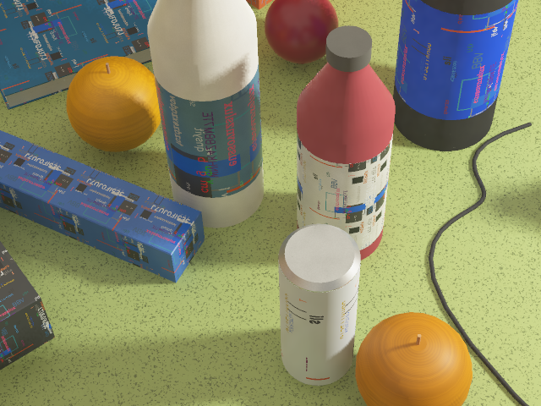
The can at (318, 303) sits 26.9 inches from the camera.
The bottle at (345, 142) sits 28.5 inches from the camera.
The ball at (300, 29) sits 36.4 inches from the camera.
The point at (161, 86) sits 29.8 inches from the camera.
